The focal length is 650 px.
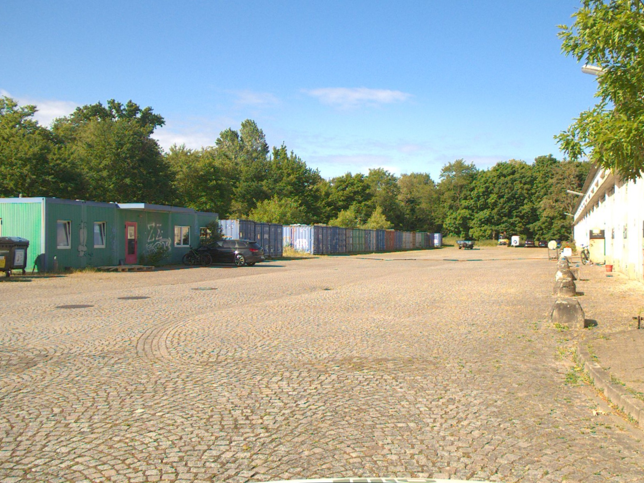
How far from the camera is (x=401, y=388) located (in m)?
6.81

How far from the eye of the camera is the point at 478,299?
15152 millimetres

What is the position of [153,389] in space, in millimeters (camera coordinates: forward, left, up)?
(6783, 1736, -1449)

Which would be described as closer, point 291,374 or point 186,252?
point 291,374

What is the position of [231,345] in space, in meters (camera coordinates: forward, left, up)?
(9.58, 1.33, -1.45)

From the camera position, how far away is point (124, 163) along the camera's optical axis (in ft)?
213

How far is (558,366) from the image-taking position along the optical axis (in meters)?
7.66

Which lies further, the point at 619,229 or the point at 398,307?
the point at 619,229

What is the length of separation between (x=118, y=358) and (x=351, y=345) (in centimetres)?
315

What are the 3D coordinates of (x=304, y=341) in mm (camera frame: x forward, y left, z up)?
(9868, 271, -1438)

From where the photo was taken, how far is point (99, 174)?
201 ft

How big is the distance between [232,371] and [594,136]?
4844 millimetres

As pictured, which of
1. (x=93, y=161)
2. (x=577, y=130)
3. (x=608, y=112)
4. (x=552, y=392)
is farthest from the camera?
(x=93, y=161)

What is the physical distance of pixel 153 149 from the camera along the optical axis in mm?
68726

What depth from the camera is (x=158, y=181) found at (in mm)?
68450

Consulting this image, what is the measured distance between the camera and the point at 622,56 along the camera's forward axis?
600cm

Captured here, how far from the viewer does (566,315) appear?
10.4 metres

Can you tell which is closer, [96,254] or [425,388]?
[425,388]

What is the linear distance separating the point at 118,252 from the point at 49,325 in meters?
20.6

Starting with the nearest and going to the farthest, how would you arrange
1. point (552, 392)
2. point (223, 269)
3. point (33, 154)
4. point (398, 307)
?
point (552, 392) < point (398, 307) < point (223, 269) < point (33, 154)

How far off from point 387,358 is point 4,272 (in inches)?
809

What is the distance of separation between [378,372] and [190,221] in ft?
108

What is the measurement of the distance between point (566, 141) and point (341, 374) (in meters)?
3.59
